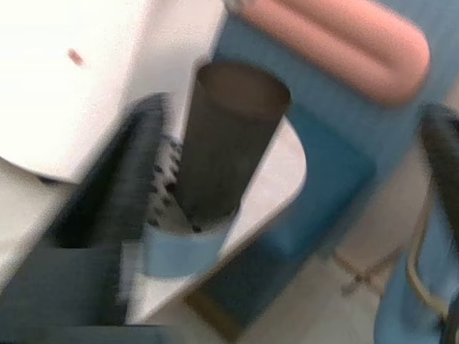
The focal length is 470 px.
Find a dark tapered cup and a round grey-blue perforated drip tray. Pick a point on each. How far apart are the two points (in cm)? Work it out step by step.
Dark tapered cup: pixel (255, 93), depth ≈ 39.0 cm
Round grey-blue perforated drip tray: pixel (183, 243), depth ≈ 37.2 cm
Gap in the image plane ≈ 13.3 cm
Depth gap = 39.0 - 37.2 = 1.8 cm
Distance = √(gap in the image plane² + depth gap²) = √(13.3² + 1.8²) = 13.4 cm
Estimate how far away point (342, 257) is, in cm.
165.2
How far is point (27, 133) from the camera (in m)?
0.395
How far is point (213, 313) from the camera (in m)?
1.205
